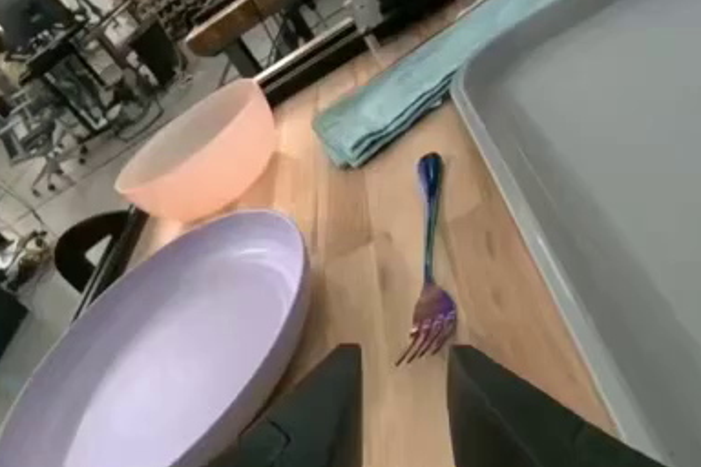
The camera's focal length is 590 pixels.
The side of the image the lavender plate seen at (157, 376) must move toward to reach the handle seen at (429, 165) is the right.
In image terms, the vertical direction the lavender plate seen at (157, 376) must move to reach the handle seen at (429, 165) is up.
